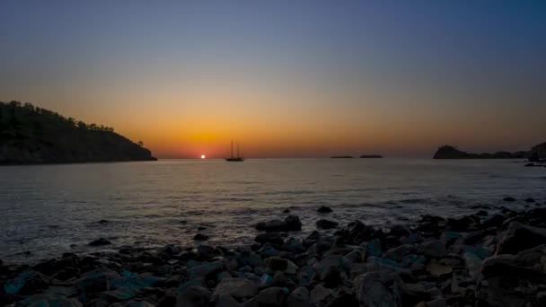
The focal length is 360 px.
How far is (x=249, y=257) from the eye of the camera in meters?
9.80

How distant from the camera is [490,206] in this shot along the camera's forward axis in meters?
24.6

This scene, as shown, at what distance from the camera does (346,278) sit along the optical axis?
23.8 ft

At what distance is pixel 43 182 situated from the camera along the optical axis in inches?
1913

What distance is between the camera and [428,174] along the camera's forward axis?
7094cm

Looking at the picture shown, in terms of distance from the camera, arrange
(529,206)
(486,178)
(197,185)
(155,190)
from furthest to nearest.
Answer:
(486,178)
(197,185)
(155,190)
(529,206)

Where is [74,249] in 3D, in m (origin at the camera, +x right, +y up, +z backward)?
(-7.15, -3.44, -12.82)

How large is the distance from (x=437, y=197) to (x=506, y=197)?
200 inches

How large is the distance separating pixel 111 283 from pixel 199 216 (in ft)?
43.5

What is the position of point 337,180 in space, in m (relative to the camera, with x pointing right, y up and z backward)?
(9.36, -3.99, -52.00)

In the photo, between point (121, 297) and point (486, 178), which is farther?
point (486, 178)

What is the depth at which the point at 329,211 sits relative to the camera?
21.8m

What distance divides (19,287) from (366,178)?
5522cm

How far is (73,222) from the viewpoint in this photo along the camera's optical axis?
18609 millimetres

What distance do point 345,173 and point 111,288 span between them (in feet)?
233

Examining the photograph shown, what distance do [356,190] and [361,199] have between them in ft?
25.8

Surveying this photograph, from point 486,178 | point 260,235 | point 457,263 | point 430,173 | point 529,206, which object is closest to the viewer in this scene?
point 457,263

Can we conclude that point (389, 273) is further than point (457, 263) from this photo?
No

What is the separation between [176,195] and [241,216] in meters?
14.8

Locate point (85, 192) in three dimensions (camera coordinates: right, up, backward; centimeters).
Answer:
(-1873, -391, -3569)

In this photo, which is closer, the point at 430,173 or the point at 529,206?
the point at 529,206

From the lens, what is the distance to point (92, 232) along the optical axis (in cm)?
1576

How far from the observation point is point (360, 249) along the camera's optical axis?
10164mm
